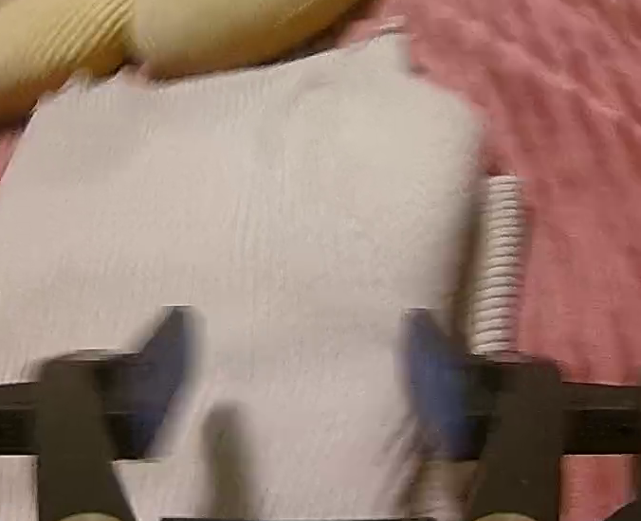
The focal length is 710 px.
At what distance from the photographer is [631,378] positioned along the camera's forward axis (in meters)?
0.176

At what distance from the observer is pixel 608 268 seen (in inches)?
8.03

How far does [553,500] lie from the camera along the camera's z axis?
0.066 meters

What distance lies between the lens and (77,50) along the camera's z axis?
0.410m

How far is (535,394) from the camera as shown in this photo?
0.089 meters

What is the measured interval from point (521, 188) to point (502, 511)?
0.595 ft

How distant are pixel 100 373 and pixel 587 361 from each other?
0.139 metres

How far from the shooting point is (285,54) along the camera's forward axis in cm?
37.1

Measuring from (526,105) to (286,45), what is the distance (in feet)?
0.499

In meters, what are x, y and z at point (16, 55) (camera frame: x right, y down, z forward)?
(-0.195, -0.127, 0.409)

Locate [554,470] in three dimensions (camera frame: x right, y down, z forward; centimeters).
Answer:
(2.5, 2.3, 7.1)

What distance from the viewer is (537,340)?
0.197 meters

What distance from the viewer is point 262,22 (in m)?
0.356

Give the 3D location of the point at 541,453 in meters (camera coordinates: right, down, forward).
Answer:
(0.025, 0.022, 0.075)

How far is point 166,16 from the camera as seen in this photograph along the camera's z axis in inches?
14.78
